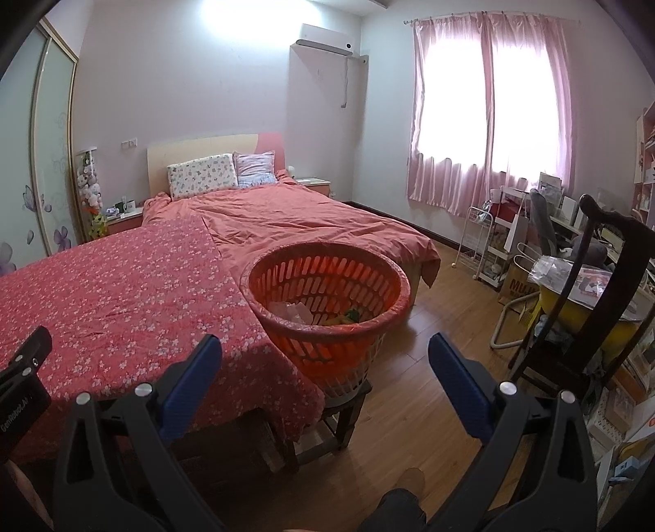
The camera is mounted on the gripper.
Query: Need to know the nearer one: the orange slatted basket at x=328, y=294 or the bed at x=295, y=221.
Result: the orange slatted basket
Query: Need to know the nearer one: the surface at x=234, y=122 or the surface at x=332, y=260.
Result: the surface at x=332, y=260
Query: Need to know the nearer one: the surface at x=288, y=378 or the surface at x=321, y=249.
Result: the surface at x=288, y=378
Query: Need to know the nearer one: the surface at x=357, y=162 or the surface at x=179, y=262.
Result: the surface at x=179, y=262
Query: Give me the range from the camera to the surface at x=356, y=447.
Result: 749 mm
